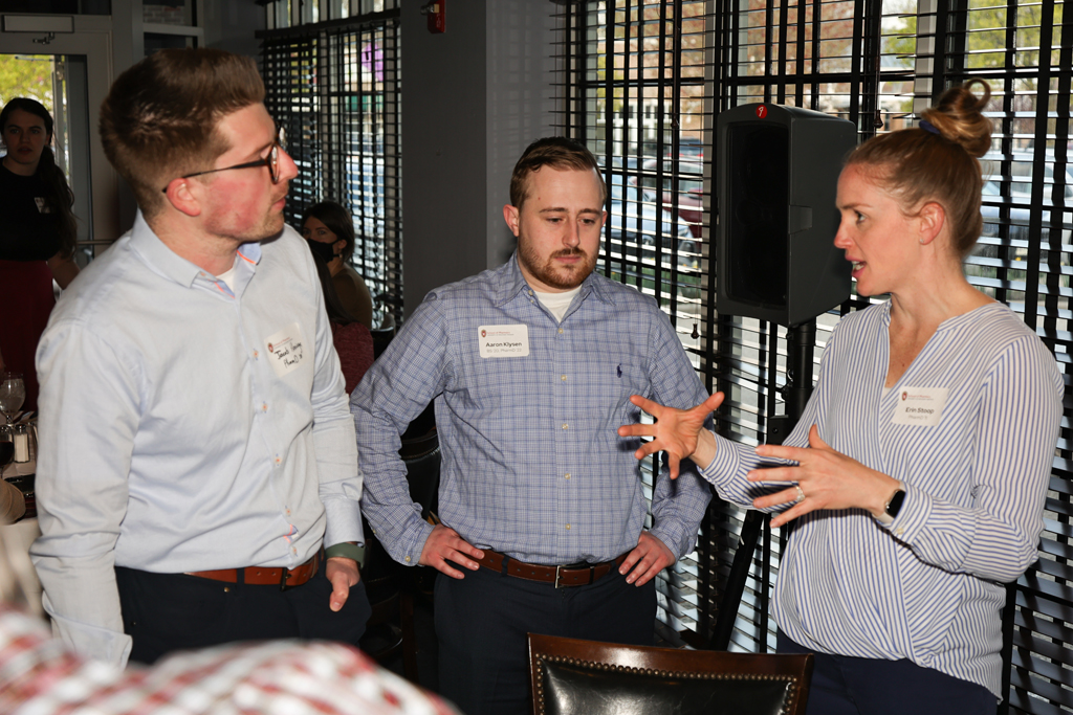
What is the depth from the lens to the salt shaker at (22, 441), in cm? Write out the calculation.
Edges: (20, 424), (22, 462)
Actual span parallel to the image plane ≈ 12.2 cm
Apparent span = √((22 − 20)² + (462 − 424)²) = 38 px
Focal length ≈ 950 px
Depth = focal length × actual span ÷ apparent span = 950 × 12.2 ÷ 38 = 305.0 cm
